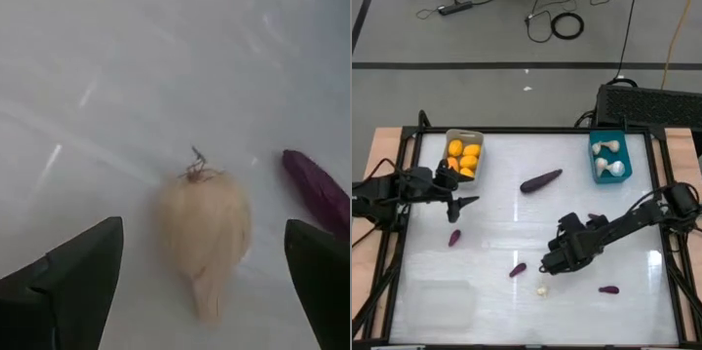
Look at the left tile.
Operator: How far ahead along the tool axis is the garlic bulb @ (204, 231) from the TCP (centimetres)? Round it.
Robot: 1
